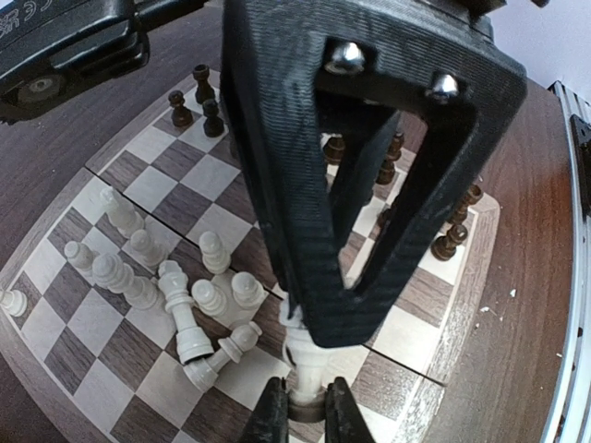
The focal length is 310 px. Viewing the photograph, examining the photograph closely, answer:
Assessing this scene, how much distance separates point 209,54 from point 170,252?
0.259 m

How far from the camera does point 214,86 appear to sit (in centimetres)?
24.2

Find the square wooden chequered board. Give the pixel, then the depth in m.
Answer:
[185,207], 0.184 m

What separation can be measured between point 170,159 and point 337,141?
0.380 feet

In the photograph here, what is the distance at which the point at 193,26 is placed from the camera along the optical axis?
34.8 centimetres

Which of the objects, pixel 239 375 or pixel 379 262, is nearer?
pixel 379 262

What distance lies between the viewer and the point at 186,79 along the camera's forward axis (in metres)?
0.247

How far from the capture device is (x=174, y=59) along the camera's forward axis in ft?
0.999

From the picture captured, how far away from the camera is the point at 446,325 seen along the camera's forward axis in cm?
15.9

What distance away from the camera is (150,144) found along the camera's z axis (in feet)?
0.678

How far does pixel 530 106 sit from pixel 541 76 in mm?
164

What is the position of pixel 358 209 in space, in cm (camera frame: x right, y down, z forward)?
(2.0, -0.8, 11.3)

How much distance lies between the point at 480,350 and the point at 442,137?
175 mm

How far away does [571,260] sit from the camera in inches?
8.43

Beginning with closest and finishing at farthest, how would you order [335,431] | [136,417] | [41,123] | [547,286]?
[335,431]
[136,417]
[547,286]
[41,123]

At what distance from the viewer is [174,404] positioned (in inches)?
5.16

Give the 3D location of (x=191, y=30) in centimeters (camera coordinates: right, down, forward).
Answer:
(-15.1, -26.8, 34.1)

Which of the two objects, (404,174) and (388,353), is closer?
(388,353)
